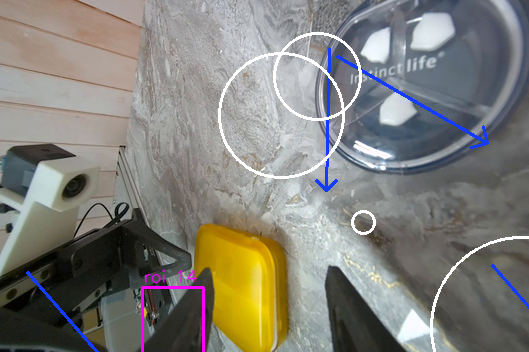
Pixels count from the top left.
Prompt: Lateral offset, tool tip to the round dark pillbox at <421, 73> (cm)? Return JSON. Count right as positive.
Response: {"right_cm": 5.8}

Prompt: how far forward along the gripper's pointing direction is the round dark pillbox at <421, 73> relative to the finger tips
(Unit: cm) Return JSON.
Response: {"answer_cm": 2.7}

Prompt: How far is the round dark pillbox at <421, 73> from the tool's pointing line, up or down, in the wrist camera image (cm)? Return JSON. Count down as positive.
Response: {"down_cm": -7.8}

